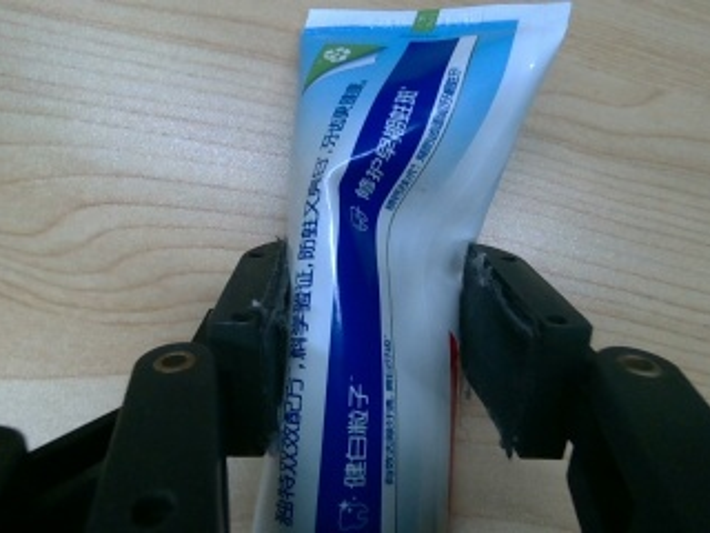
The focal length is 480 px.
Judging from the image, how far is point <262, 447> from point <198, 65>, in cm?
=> 9.3 centimetres
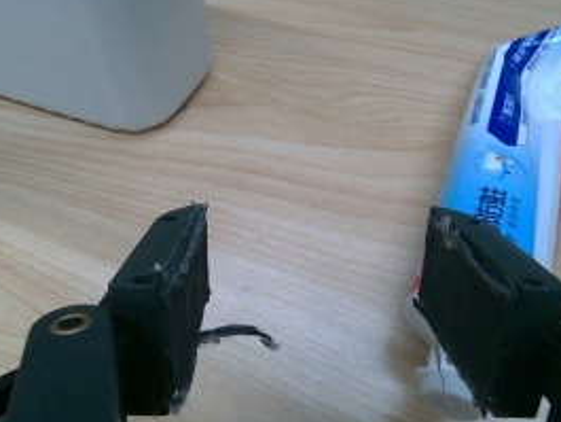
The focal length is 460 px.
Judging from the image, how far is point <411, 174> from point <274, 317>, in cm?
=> 8.7 centimetres
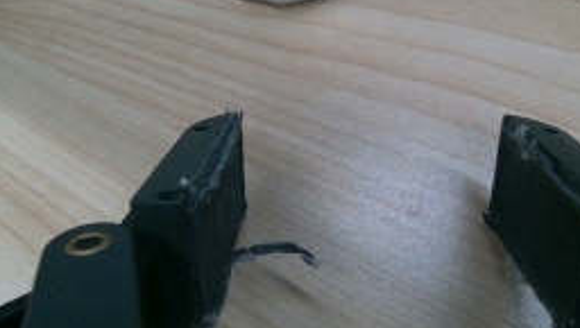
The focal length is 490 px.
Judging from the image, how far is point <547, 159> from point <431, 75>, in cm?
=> 5.2 centimetres
